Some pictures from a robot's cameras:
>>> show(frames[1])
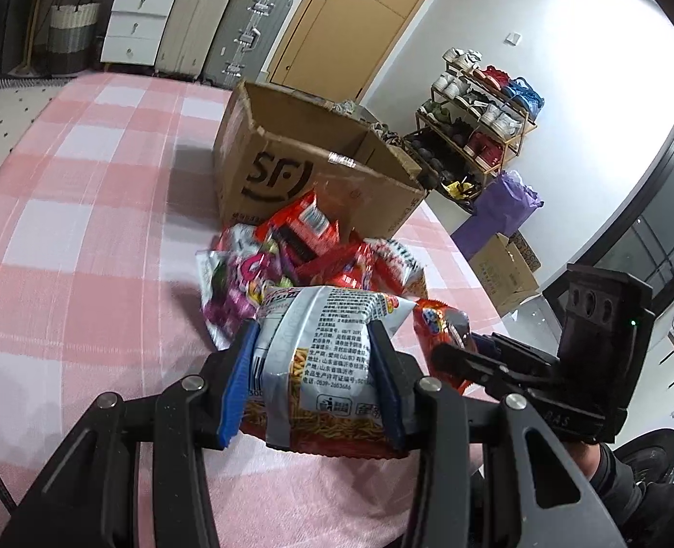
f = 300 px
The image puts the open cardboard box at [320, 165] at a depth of 26.6 cm.
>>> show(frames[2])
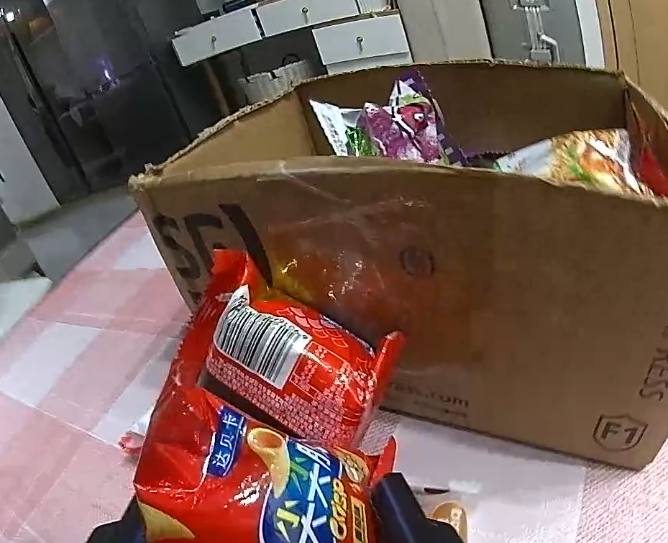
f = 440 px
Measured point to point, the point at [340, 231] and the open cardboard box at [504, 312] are 4.9 cm apart.
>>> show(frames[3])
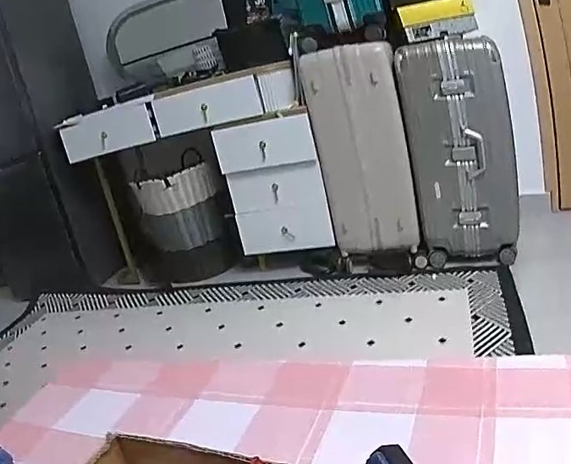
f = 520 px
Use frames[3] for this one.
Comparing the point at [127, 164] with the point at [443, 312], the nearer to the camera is the point at [443, 312].
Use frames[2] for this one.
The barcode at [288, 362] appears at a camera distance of 11.6 cm.
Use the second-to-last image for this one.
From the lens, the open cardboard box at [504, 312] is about 11.3 cm away.
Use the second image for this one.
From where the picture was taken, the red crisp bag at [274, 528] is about 8.2 cm away.
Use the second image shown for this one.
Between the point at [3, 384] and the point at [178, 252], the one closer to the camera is the point at [178, 252].
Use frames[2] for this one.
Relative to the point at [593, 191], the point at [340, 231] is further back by 4.3 cm.
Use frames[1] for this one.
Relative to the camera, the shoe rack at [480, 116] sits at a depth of 158.1 cm.
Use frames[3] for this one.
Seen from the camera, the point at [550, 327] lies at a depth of 146.3 cm.
